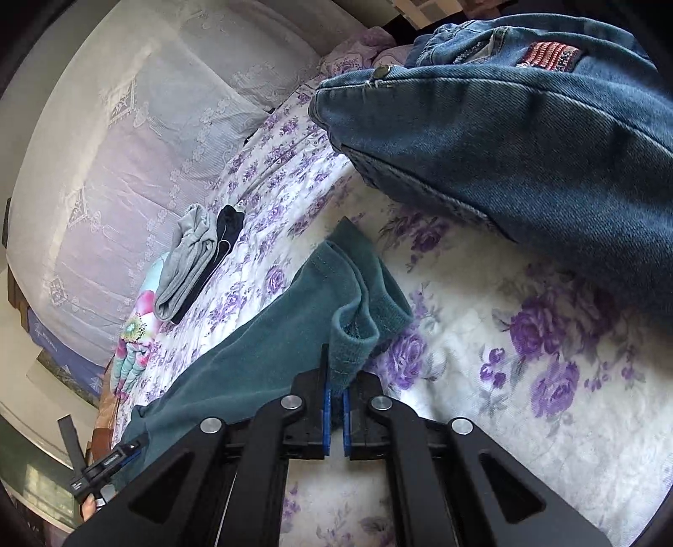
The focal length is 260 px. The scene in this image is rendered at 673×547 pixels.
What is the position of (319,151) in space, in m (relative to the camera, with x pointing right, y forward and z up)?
(-0.029, 0.385, 0.222)

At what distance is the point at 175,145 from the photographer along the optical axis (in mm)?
585

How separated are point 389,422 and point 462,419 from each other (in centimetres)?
2.2

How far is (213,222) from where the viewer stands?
0.501 m

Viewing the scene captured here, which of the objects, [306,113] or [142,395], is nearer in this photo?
[142,395]

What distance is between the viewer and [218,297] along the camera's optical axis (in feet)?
0.961

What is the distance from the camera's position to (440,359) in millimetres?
74

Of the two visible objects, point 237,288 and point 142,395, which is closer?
point 237,288

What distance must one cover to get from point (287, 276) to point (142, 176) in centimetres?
84.5

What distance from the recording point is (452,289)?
7.6 centimetres

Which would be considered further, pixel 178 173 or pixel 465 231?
pixel 178 173

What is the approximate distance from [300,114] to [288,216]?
0.471 meters

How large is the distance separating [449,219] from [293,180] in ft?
1.148

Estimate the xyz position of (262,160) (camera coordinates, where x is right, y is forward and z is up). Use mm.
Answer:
(-190, 577, 317)

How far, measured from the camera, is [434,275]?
0.276ft

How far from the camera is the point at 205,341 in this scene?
23.2 cm

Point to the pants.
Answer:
(269, 332)

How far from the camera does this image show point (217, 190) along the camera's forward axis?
2.166 feet
